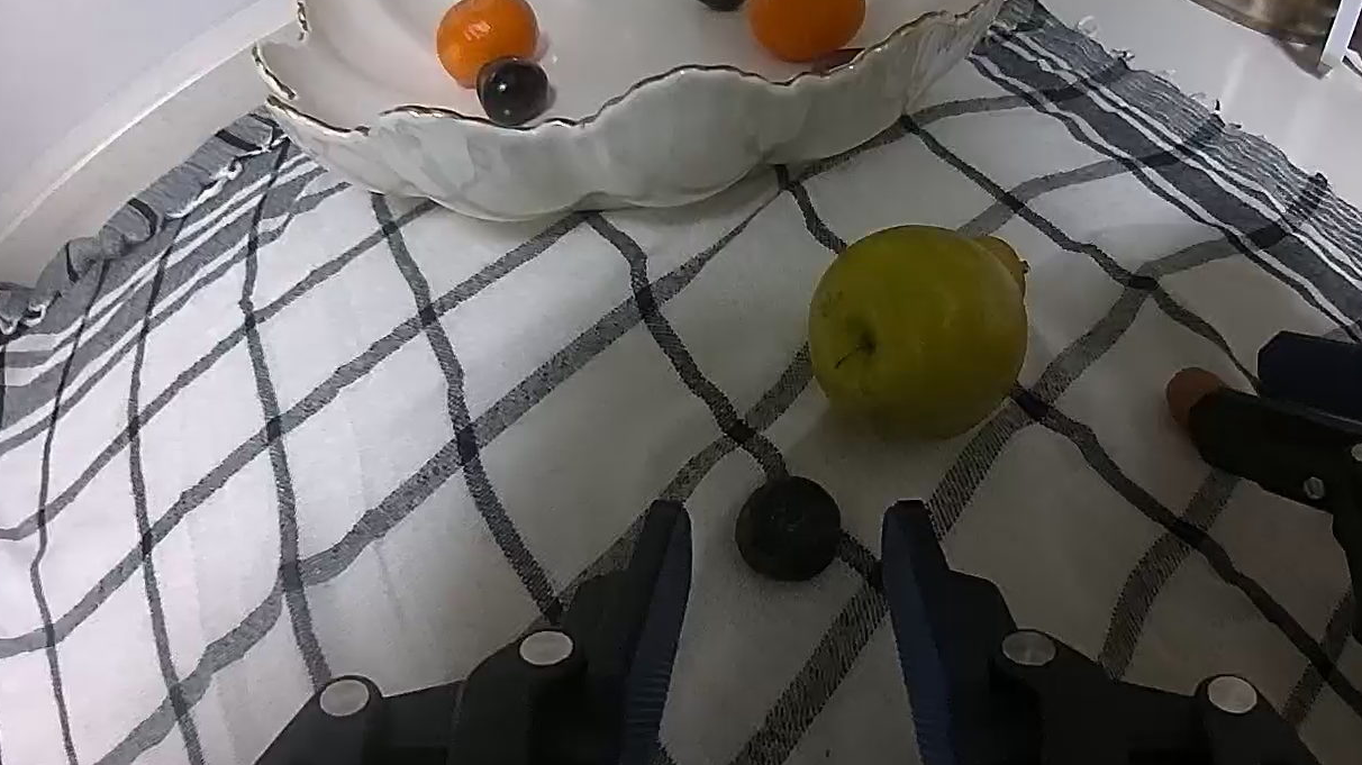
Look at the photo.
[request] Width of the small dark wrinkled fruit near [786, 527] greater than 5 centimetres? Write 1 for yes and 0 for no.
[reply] 0
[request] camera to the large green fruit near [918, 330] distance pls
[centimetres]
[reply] Roughly 13.4 centimetres.
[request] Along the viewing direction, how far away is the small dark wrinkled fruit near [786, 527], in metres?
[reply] 0.136 metres.
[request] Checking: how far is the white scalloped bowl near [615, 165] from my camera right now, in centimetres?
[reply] 15.7 centimetres, roughly.
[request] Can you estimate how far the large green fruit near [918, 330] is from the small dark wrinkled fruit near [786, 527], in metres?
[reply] 0.047 metres or so.
